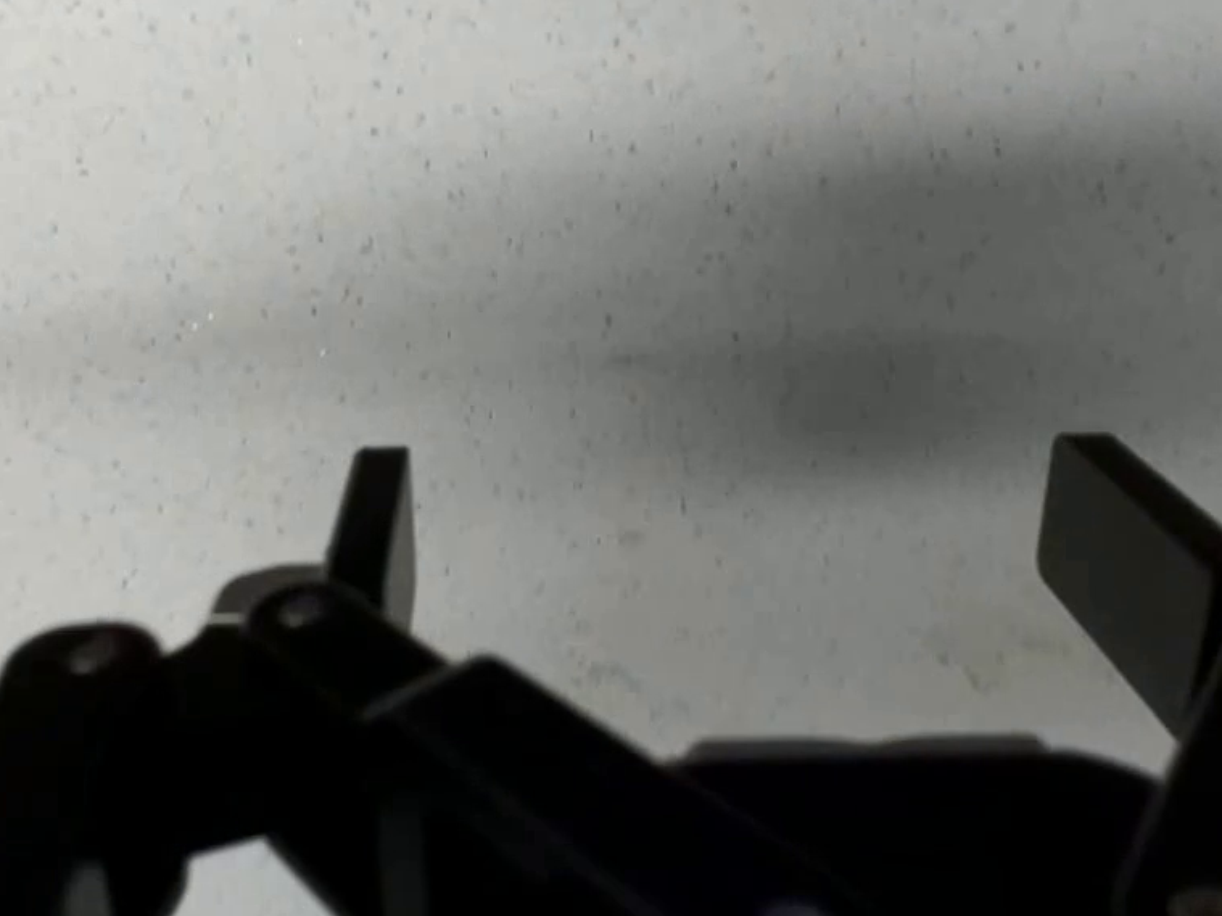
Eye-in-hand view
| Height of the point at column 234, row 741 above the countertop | 12.1in |
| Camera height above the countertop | 15.7in |
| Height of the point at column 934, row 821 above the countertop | 12.9in |
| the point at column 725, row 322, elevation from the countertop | 0.0in |
